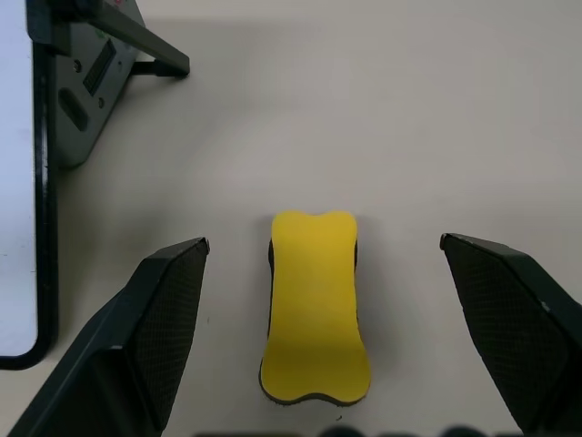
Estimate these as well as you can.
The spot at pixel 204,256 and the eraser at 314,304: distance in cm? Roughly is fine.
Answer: approx. 5 centimeters
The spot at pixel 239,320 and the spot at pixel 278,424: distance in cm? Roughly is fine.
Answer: approx. 4 centimeters
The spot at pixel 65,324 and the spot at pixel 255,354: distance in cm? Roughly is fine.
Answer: approx. 8 centimeters
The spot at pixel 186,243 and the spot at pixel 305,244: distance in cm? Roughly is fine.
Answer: approx. 6 centimeters
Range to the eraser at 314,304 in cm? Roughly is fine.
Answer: approx. 13 centimeters
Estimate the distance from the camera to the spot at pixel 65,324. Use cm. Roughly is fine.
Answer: approx. 14 centimeters
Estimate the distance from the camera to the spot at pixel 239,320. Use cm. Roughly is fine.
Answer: approx. 14 centimeters
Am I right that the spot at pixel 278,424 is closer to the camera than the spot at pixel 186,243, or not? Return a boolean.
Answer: false
